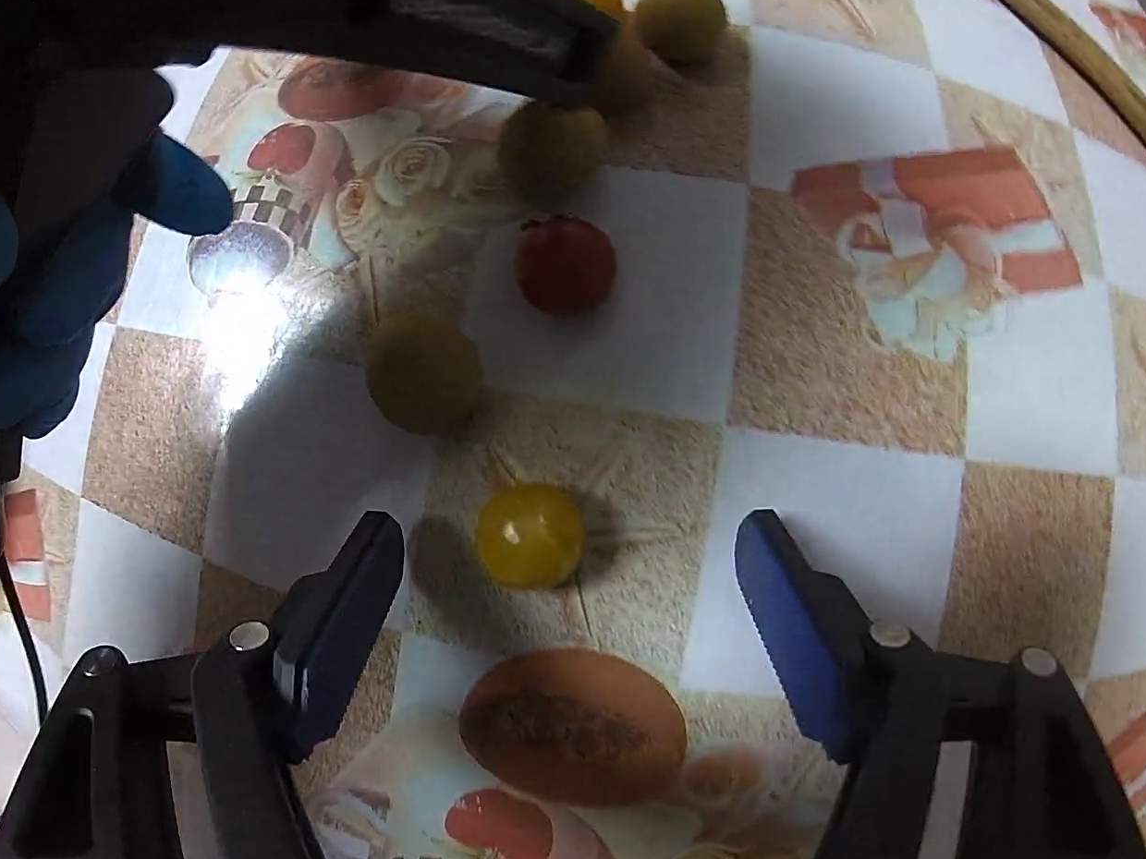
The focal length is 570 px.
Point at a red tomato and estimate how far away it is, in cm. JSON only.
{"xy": [563, 254], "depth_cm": 11.9}
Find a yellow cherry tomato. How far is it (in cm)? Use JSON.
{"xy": [532, 534], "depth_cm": 10.8}
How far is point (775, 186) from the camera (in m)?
0.138
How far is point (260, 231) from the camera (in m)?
0.151
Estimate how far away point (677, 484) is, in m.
0.125
